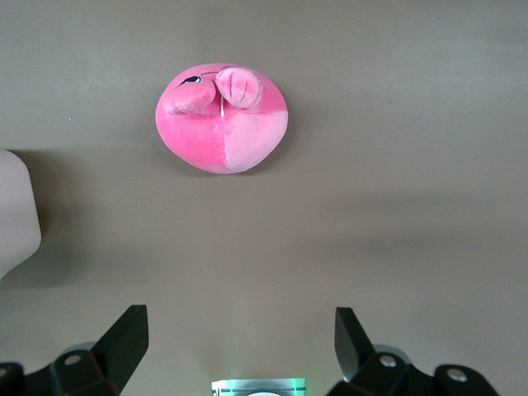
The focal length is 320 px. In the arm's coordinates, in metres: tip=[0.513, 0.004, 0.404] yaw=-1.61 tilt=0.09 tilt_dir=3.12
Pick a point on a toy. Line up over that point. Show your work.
Toy: pixel (223, 113)
Spot straight below the gripper: (257, 186)
Error right in the image ~ -0.038 m
Error up in the image ~ 0.117 m
Image right, in the arm's axes = (cos(yaw), sin(yaw)) = (cos(-1.61), sin(-1.61)) = (-0.039, -0.999)
Image up, in the arm's axes = (-sin(yaw), cos(yaw)) = (0.999, -0.039)
Move = error right * image right + error up * image up = -0.038 * (-0.039, -0.999) + 0.117 * (0.999, -0.039) = (0.118, 0.033) m
New position = tip + move = (0.513, 0.004) + (0.118, 0.033) = (0.631, 0.037) m
Length of the move = sqrt(0.118**2 + 0.033**2) = 0.123 m
Lined up already (within 0.02 m)? 0.123 >= 0.02, so no
